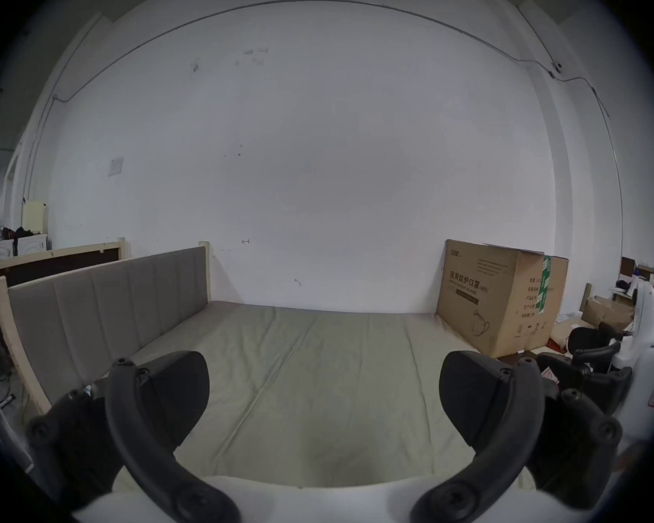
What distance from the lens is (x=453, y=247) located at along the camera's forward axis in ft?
3.777

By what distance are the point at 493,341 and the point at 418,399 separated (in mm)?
500

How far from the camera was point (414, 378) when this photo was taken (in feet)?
2.105

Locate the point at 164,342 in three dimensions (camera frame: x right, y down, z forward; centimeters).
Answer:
(-67.9, 35.0, 67.3)

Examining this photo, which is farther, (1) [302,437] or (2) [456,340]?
(2) [456,340]

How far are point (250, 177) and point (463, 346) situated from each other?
4.880ft

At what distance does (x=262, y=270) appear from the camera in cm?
124.1

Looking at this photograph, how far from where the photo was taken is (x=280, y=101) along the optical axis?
1.069m

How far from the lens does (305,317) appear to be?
1149 millimetres

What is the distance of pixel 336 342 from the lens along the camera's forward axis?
895 millimetres

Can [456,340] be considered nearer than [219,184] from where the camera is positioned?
Yes

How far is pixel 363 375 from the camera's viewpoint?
666mm

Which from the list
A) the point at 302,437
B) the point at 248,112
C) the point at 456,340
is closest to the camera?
the point at 302,437

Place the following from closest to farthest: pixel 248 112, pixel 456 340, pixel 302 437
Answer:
1. pixel 302 437
2. pixel 456 340
3. pixel 248 112

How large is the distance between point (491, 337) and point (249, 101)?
191.7cm

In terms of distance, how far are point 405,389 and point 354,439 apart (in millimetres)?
268

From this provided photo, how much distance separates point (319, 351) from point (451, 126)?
1.583m

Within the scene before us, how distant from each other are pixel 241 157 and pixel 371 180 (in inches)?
31.86

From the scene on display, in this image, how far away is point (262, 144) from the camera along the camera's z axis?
3.668 ft

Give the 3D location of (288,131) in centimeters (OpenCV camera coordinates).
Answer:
(-23.3, -78.5, 110.7)

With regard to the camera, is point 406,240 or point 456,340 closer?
point 456,340

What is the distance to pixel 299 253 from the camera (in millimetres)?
1227

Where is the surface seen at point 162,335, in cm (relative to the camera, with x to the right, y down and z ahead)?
(-73.7, 33.9, 72.4)
